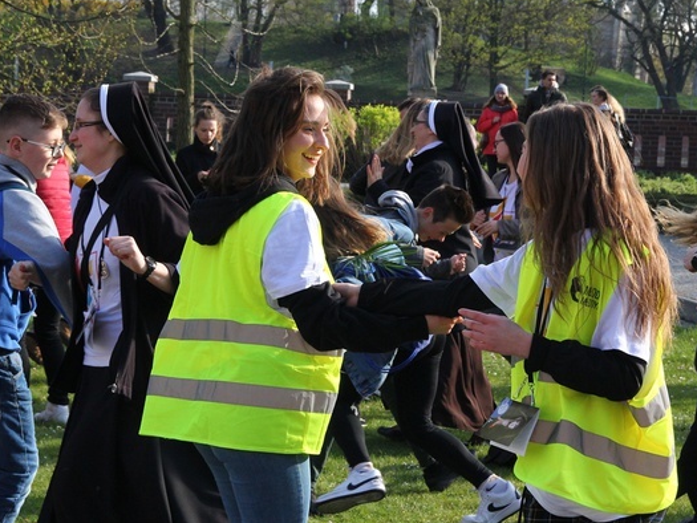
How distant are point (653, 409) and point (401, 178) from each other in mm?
4341

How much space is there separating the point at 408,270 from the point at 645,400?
865 mm

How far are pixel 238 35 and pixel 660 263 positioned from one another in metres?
51.6

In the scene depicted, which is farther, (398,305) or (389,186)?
(389,186)

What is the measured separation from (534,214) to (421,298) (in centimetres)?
39

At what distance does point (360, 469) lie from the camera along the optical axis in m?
6.19

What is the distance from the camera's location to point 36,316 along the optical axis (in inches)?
311

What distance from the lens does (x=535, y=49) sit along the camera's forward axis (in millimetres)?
52423

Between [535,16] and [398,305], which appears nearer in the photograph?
[398,305]

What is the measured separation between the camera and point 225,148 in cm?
358

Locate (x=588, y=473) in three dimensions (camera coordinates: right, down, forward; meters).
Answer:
(0.61, 0.54, 3.30)

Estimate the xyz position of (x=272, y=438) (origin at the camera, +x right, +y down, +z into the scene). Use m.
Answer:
(-0.20, 0.46, 3.37)

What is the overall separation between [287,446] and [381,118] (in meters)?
21.5

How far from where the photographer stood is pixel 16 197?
4582mm

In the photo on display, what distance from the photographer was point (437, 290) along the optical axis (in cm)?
343

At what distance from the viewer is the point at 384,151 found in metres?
8.33

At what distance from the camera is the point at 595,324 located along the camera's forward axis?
332cm

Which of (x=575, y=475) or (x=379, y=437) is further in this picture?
(x=379, y=437)

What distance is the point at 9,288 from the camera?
465 centimetres

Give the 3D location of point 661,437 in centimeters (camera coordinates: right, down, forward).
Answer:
(82, 46, 342)

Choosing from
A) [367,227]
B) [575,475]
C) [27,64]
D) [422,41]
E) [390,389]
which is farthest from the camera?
[422,41]

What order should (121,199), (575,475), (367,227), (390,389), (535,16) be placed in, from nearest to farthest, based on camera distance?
(575,475) → (121,199) → (367,227) → (390,389) → (535,16)

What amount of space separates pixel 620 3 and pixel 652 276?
191 ft
